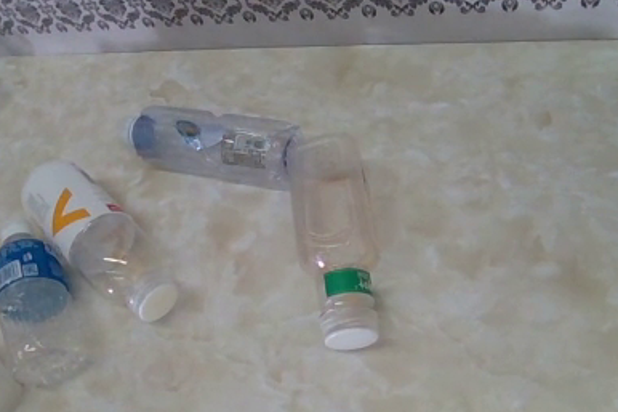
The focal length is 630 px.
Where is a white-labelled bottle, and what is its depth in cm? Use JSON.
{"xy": [100, 241], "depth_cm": 53.1}
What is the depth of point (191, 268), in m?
0.55
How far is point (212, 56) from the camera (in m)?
0.67
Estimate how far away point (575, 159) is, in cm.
47.9
